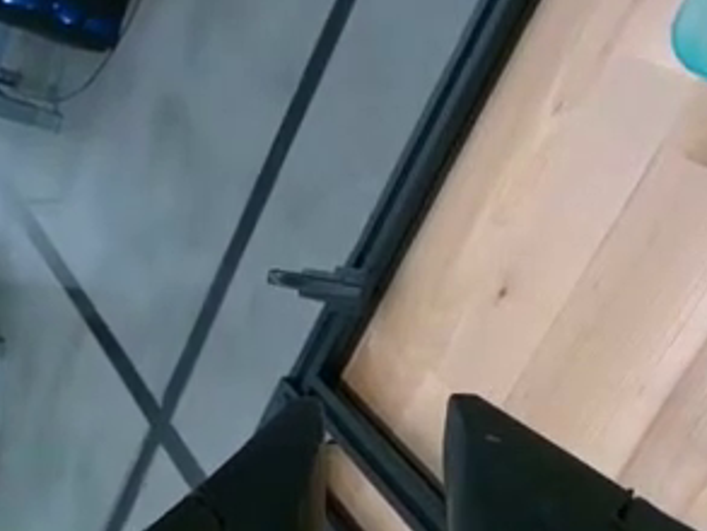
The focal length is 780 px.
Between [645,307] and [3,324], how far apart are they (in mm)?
3296

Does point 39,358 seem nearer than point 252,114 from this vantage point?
No

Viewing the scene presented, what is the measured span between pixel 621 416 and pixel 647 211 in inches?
3.50

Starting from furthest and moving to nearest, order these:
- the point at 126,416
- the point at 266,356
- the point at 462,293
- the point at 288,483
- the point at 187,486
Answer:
the point at 126,416
the point at 187,486
the point at 266,356
the point at 462,293
the point at 288,483

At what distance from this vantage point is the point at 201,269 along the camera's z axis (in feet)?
7.152

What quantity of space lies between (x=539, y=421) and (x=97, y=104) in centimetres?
275.5

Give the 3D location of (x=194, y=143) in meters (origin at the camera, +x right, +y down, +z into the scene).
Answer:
(-0.474, -0.358, 2.302)

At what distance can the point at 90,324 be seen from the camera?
2.635 m

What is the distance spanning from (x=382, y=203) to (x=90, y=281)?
244.0cm

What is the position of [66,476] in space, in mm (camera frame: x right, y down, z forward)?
(-992, 728, 2596)

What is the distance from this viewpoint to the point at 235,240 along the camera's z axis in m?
2.084

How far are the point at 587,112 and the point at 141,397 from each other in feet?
6.977

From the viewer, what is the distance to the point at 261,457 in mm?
85

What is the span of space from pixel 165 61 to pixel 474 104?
2275 mm

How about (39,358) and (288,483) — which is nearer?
(288,483)

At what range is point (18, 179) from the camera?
3.320m

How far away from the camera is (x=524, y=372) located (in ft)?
1.227

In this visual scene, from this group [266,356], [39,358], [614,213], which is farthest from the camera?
[39,358]

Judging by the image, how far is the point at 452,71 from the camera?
1.355ft

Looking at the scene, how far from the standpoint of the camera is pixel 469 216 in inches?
16.24

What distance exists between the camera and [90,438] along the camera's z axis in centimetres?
251.8

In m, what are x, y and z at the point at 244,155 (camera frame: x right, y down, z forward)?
(-0.295, -0.293, 2.103)

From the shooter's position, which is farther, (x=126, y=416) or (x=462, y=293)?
(x=126, y=416)
